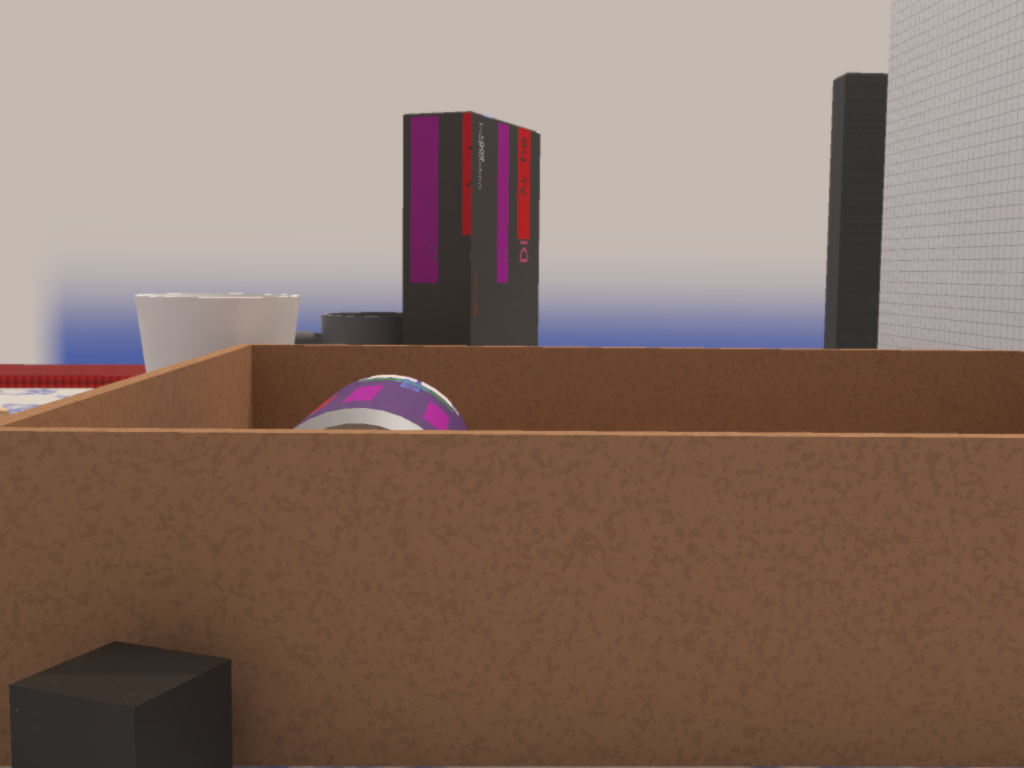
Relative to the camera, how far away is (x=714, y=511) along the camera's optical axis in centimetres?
26.5

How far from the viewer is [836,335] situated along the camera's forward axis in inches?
65.34

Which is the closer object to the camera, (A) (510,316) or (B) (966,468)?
(B) (966,468)

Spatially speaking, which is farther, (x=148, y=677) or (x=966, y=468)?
(x=966, y=468)

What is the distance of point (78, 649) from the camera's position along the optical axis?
10.42 inches

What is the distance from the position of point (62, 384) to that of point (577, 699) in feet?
8.616

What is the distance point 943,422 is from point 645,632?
344 millimetres

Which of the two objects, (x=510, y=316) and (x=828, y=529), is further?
(x=510, y=316)

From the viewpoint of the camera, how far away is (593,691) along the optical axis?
26.8 cm

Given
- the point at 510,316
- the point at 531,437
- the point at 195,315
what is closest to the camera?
the point at 531,437

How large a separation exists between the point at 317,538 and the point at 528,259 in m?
0.413

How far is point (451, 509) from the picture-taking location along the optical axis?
263 millimetres

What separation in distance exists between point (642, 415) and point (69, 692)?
0.364 m

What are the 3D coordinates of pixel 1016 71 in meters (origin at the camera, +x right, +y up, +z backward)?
(0.366, 0.227, -0.872)

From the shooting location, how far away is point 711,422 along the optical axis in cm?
56.0

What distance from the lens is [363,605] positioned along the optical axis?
0.870 feet

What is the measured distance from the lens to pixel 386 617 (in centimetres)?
26.5

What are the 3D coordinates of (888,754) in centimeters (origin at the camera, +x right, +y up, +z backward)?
(8.5, -8.3, -27.1)

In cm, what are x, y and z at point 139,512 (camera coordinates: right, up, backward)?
(-8.1, -2.8, -26.2)

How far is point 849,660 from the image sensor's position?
0.269 meters

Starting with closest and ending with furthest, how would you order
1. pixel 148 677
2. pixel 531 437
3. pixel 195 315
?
pixel 148 677 → pixel 531 437 → pixel 195 315

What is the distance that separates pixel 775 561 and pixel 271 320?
357mm

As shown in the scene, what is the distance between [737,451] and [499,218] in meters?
0.373
